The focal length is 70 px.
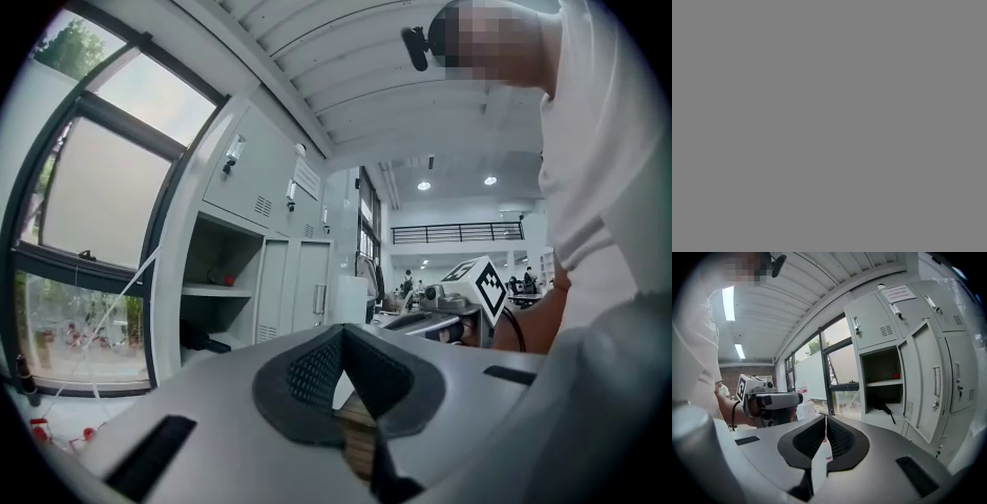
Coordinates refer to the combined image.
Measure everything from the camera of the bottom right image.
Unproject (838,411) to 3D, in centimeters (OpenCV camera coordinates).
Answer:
(21.9, 78.2, 163.4)

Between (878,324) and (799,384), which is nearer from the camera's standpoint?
(878,324)

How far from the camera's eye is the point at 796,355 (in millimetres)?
2643

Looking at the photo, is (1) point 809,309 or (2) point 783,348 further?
(2) point 783,348

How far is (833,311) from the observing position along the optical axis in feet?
4.116

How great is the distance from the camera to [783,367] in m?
3.184

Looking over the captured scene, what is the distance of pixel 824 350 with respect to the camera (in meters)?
1.632

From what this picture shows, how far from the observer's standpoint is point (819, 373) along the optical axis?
6.128ft

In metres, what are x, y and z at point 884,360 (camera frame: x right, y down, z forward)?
(0.588, -0.177, 0.677)

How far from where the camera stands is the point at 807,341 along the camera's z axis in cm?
210.5

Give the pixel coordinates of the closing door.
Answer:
[923,384]

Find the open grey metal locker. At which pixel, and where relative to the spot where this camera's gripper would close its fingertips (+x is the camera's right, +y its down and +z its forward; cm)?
(861, 381), offset (23.1, -2.8, 38.8)

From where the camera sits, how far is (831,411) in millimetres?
1565

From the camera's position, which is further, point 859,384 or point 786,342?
point 786,342

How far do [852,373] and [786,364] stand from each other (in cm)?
315.5

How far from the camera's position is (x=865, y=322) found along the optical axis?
1.415 feet

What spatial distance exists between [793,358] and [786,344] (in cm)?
60.4

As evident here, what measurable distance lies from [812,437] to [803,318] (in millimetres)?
2174

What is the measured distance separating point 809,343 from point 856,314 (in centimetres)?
191.5
